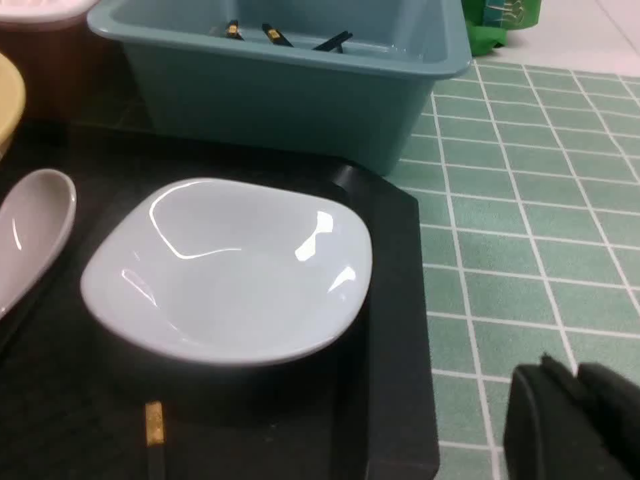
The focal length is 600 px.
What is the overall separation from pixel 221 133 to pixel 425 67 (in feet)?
0.464

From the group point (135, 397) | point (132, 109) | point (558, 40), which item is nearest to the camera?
point (135, 397)

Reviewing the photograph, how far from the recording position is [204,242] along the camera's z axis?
32.2 cm

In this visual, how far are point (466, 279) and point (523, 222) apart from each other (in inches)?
2.78

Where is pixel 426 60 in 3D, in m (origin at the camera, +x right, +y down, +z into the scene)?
(0.077, -0.131, 0.440)

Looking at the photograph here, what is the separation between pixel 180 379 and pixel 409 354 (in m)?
0.099

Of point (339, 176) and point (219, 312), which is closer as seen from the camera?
point (219, 312)

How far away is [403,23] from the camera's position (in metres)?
0.594

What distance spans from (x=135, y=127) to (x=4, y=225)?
0.151m

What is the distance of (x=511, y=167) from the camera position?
42.2cm

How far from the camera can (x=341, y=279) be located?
0.951ft

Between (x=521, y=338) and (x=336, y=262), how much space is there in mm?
97

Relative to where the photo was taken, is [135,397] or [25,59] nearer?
[135,397]

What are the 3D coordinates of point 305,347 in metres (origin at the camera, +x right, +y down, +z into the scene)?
(-0.006, 0.043, 0.241)

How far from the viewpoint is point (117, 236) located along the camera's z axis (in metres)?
0.294

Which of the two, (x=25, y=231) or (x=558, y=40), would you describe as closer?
(x=25, y=231)

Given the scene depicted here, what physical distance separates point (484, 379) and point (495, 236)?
0.112m

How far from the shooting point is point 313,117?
37.8cm

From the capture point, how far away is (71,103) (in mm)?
431

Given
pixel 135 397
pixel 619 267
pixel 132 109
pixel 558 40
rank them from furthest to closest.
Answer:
pixel 558 40 > pixel 132 109 > pixel 619 267 > pixel 135 397

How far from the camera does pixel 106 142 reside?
0.405 meters

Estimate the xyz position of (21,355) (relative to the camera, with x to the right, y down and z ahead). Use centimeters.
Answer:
(-13.1, 5.1, 27.2)

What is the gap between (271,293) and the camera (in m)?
0.302
